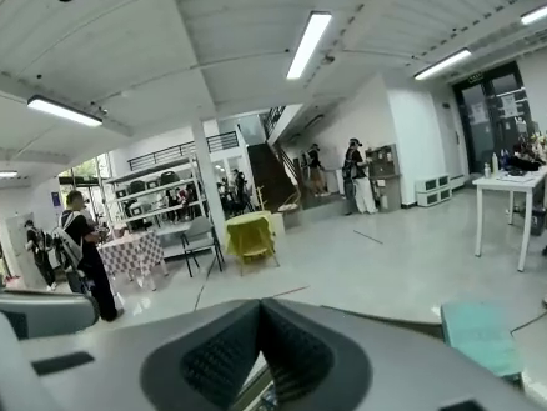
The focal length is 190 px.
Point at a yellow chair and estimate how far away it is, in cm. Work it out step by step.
Location: (251, 237)
Edge pixels: (229, 241), (273, 234)
Size in pixels = sqrt((273 - 229)**2 + (241 - 234)**2) = 45 px
Actual size ~ 55.7 cm
Distance = focal length * actual size / size in pixels = 190 * 55.7 / 45 = 235.2 cm
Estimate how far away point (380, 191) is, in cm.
347.0
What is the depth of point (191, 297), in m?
2.015
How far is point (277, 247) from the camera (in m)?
3.048
